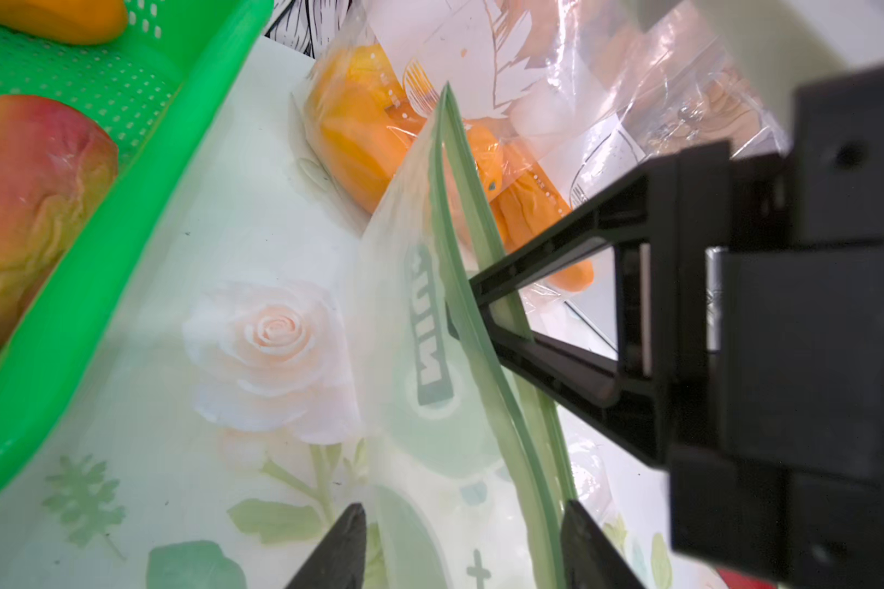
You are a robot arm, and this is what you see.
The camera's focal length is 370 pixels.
Is the green basket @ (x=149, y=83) sitting left or right of the fingertips?
Left.

How far should I advance the hand so its fingertips are level with the green basket, in cm?
The green basket is 24.4 cm ahead.

In the tool frame, what's the up-or-down component of the offset to the green basket from the tool axis, in cm?
About 10.9 cm up.

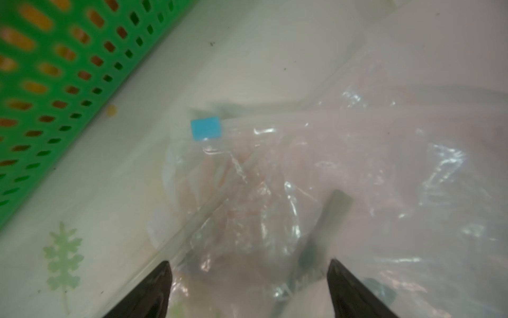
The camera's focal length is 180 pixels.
Is the green basket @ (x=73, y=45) sitting left or right of the fingertips?
Left.

How far should I advance the hand so its fingertips are level with the green basket, in cm?
The green basket is 1.7 cm ahead.

In the tool frame, what's the up-or-down component of the offset to the green basket from the tool axis, in cm?
About 9.6 cm up.

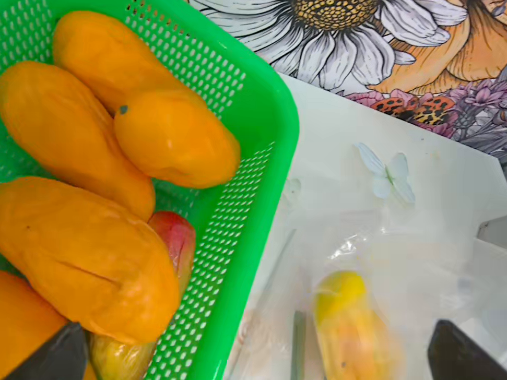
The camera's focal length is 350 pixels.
Is the big mango @ (x=90, y=256) sitting left or right of the fingertips?
Left.

How far should I advance the hand so its fingertips are level with the big mango @ (x=90, y=256), in cm?
The big mango @ (x=90, y=256) is 9.3 cm ahead.

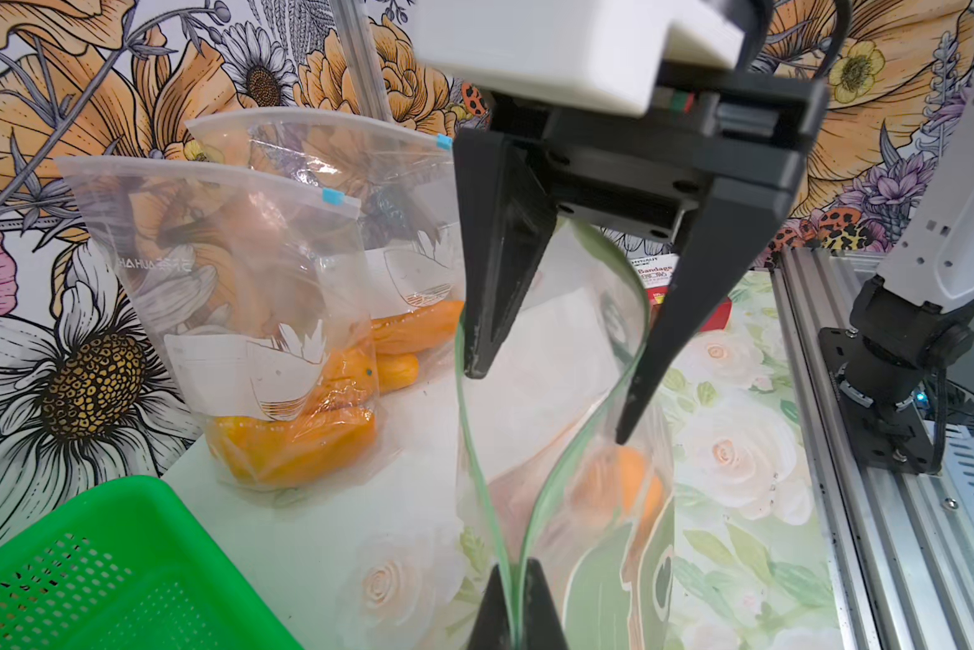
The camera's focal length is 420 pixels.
Is the orange mango @ (x=415, y=332) sitting left or right of the fingertips?
Left.

How far should I advance the hand so its fingertips are level with the orange mango @ (x=415, y=332), in cm?
The orange mango @ (x=415, y=332) is 40.3 cm ahead.

